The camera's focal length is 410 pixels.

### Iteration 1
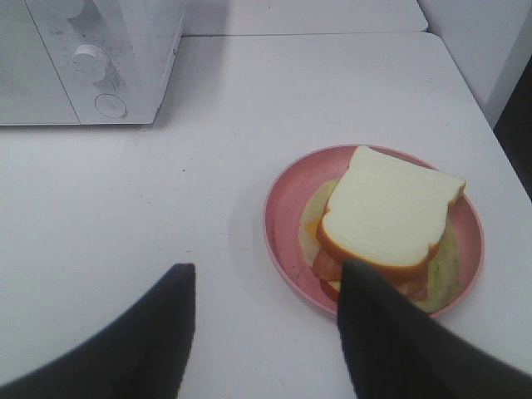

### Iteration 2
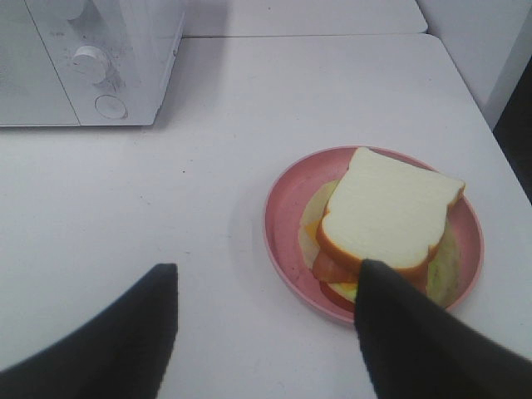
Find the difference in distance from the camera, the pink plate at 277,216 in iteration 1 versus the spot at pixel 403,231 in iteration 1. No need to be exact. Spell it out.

seventy-five millimetres

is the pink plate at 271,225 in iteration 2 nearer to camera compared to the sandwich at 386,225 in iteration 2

no

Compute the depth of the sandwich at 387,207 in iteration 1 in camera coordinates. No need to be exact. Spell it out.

three hundred eighty millimetres

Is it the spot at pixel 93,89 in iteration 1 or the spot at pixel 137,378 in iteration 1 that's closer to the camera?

the spot at pixel 137,378 in iteration 1

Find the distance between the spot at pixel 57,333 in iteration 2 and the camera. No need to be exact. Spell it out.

three hundred seventy-one millimetres

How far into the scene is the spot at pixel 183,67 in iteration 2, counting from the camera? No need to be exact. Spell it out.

six hundred forty millimetres

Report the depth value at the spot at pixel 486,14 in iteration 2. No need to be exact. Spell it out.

five hundred thirty-seven millimetres

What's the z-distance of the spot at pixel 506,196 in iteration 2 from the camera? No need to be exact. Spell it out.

four hundred sixty-three millimetres

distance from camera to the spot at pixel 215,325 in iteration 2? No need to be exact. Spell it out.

three hundred seventy-three millimetres

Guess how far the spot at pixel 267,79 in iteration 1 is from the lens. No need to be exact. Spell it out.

six hundred eleven millimetres

